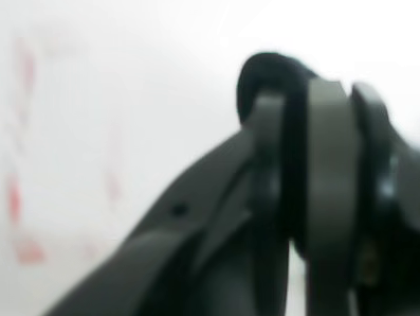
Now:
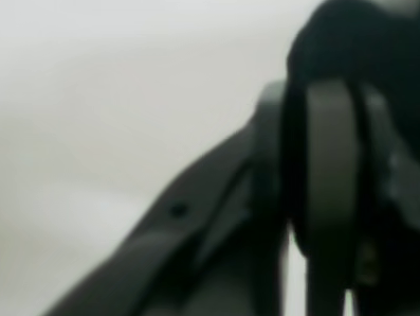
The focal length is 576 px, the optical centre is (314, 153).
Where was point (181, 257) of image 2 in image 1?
on the gripper
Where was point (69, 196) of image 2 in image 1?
out of view
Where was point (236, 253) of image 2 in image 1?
on the gripper
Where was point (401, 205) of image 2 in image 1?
on the gripper
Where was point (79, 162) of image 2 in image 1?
out of view
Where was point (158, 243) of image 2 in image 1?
on the gripper
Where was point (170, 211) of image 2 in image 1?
on the gripper
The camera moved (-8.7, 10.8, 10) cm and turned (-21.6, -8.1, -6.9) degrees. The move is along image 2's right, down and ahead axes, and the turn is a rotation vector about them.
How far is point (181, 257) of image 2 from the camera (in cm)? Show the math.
In image 1: it moves with the camera, so can't triangulate
Depth ≈ 7.9 cm
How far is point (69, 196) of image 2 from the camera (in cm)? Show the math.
In image 1: out of view, so can't triangulate
Depth ≈ 30.4 cm
